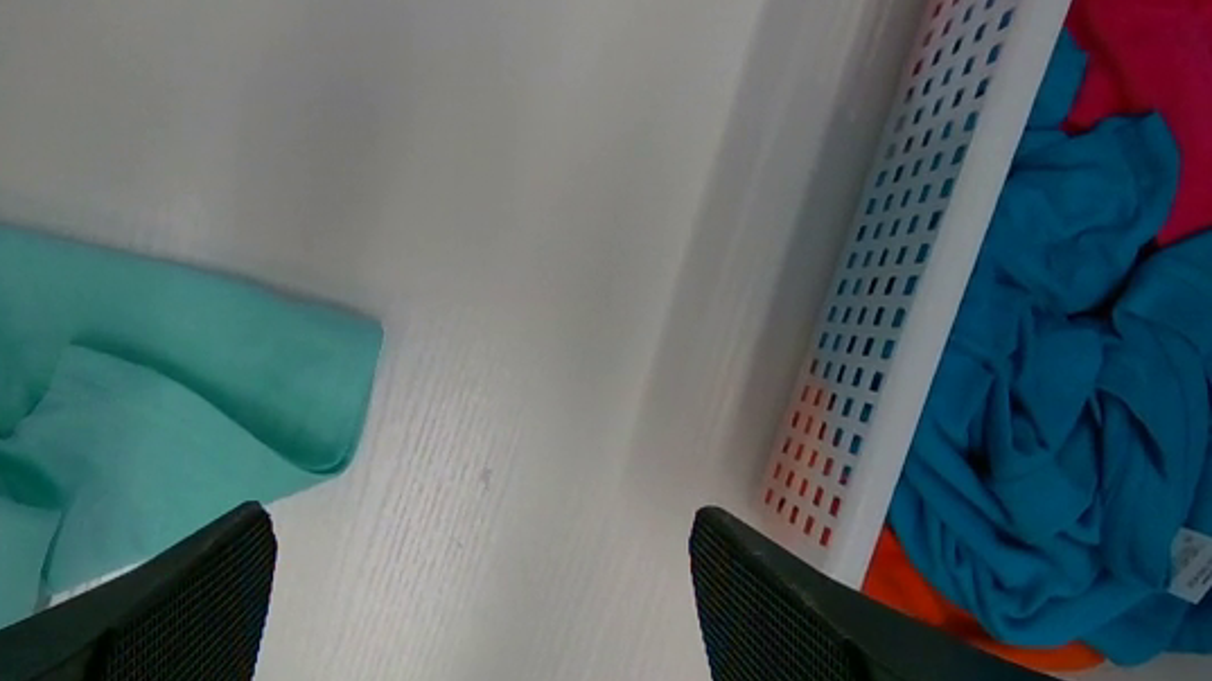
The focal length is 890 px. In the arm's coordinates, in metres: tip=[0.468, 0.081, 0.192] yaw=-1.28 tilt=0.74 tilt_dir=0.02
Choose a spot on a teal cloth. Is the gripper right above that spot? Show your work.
Teal cloth: pixel (10, 411)
Spot straight below the gripper: (373, 381)
Error right in the image ≈ -0.118 m
Error up in the image ≈ -0.006 m
Image right, in the arm's axes = (cos(yaw), sin(yaw)) = (cos(-1.28), sin(-1.28)) = (0.287, -0.958)
Image up, in the arm's axes = (-sin(yaw), cos(yaw)) = (0.958, 0.287)
Move = error right × image right + error up × image up = -0.118 × (0.287, -0.958) + (-0.006) × (0.958, 0.287) = (-0.040, 0.111) m
Target = tip + move = (0.468, 0.081) + (-0.040, 0.111) = (0.428, 0.192) m
Length of the move = √((-0.040)² + 0.111²) = 0.118 m
Lined up (within 0.02 m)? 0.118 ≥ 0.02, so no
